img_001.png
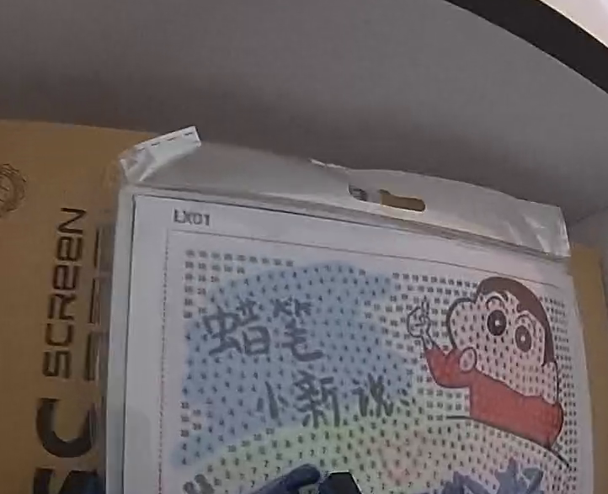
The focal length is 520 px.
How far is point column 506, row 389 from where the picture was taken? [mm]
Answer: 159 mm.
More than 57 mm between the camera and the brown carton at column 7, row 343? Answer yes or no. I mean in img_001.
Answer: Yes.
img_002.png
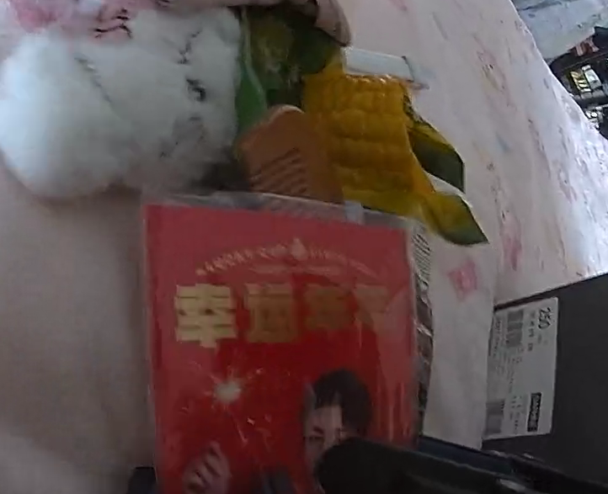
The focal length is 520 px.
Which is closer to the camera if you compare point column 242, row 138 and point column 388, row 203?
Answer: Point column 242, row 138.
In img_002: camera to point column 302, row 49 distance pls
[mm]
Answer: 178 mm.
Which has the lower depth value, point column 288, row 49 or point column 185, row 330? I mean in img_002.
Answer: Point column 185, row 330.
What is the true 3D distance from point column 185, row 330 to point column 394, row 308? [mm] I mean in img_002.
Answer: 68 mm.
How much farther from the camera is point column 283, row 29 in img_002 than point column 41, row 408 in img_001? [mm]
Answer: 42 mm.
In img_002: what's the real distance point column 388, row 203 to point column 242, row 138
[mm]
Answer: 66 mm.
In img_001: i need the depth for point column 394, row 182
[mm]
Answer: 174 mm.
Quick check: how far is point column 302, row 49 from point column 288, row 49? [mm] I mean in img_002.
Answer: 12 mm.
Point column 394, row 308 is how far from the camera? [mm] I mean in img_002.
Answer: 152 mm.
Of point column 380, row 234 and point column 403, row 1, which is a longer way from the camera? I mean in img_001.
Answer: Point column 380, row 234.
